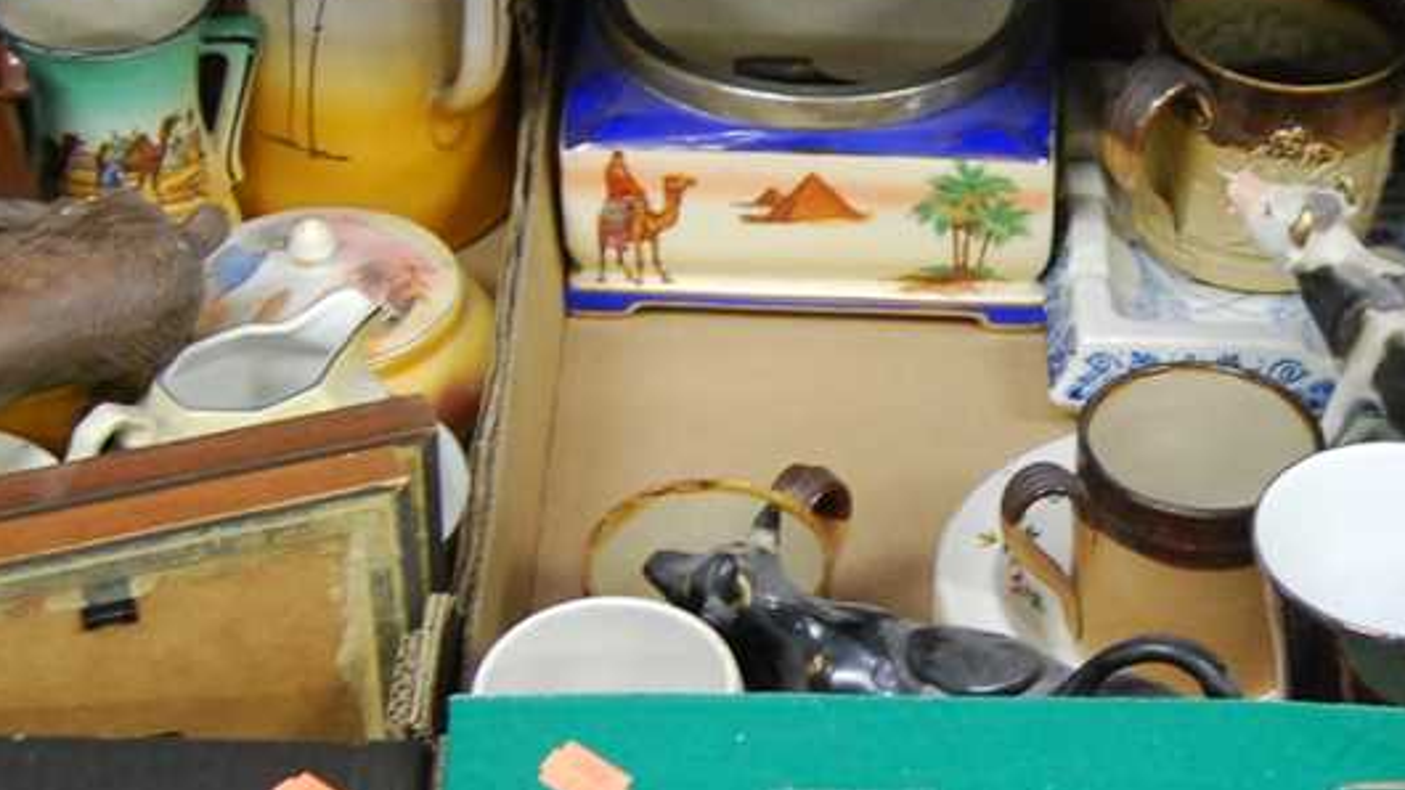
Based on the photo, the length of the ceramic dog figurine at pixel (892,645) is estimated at 0.6 feet.
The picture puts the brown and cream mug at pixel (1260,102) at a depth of 5.1 feet.
